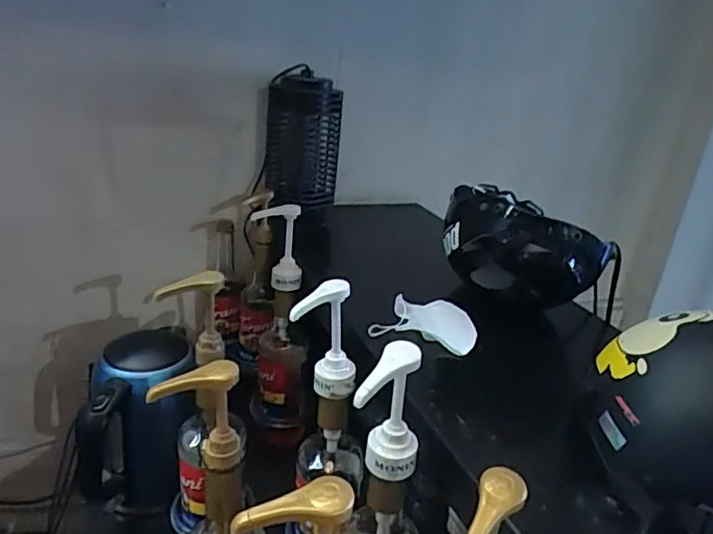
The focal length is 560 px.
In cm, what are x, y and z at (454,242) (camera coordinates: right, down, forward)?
(12.6, -3.1, 71.9)

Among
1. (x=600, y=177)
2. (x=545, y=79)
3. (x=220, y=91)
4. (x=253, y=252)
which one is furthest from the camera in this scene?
(x=600, y=177)

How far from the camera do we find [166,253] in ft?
3.428

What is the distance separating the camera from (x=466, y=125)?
1.367m

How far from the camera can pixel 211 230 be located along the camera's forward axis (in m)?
1.056

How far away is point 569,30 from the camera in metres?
1.269

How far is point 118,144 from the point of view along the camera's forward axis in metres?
1.075

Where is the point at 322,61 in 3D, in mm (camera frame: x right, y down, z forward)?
(-62, -380, 1044)

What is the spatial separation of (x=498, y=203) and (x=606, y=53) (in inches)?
34.98

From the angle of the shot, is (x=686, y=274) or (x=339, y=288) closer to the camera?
(x=339, y=288)

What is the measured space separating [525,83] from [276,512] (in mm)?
1281

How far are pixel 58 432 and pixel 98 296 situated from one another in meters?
0.300

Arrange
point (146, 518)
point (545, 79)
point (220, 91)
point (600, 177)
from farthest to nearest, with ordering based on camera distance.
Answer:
point (600, 177) > point (545, 79) > point (220, 91) > point (146, 518)

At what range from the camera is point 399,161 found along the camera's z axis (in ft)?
4.405

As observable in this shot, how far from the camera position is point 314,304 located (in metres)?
0.560

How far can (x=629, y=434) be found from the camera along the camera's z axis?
0.459m

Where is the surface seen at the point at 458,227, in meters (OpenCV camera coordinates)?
(0.128, -0.050, 0.707)

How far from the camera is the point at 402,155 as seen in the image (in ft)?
4.365

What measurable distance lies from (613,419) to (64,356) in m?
0.946

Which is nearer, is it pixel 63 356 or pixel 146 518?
pixel 146 518

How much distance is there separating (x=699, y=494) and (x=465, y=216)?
0.387 m

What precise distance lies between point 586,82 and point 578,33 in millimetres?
139
